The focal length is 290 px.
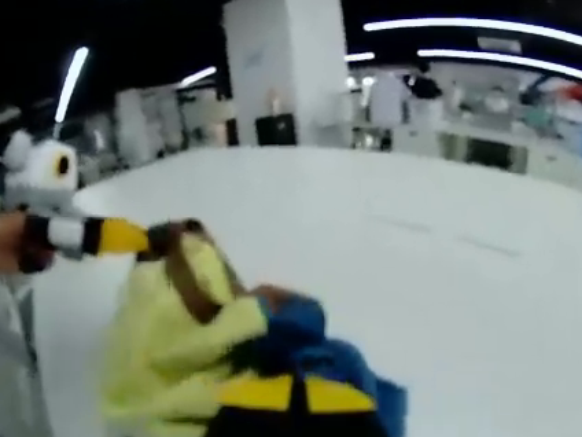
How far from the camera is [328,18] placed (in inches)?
110.88

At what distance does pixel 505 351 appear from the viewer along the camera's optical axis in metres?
0.200

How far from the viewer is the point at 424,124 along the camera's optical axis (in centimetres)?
216.4

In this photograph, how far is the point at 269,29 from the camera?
2587mm

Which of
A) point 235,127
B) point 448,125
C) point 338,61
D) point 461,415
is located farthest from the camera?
point 235,127

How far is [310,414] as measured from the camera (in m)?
0.078

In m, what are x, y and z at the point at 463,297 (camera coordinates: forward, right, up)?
(0.286, 0.204, -0.089)

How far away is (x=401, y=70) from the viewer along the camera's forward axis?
16.398 ft

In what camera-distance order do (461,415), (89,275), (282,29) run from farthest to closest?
(282,29) → (89,275) → (461,415)

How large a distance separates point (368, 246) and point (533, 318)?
263mm

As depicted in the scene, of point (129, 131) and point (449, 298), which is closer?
point (449, 298)

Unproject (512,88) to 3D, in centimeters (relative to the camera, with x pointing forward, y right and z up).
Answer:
(426.8, 461.7, 286.7)

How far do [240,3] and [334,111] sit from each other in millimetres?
1794

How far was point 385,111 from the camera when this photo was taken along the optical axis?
7.603 ft

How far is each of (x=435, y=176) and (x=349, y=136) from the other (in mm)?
2675

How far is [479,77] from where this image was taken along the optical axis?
15.433 feet

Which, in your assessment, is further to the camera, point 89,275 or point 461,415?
point 89,275

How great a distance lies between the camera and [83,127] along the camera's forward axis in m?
4.436

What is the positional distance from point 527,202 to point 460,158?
8.514 ft

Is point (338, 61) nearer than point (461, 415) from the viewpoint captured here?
No

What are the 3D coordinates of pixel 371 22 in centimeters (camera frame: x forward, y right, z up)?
(405.9, 138.2, 346.6)

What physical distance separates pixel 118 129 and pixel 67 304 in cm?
596.3

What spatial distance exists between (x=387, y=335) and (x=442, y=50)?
6669 mm
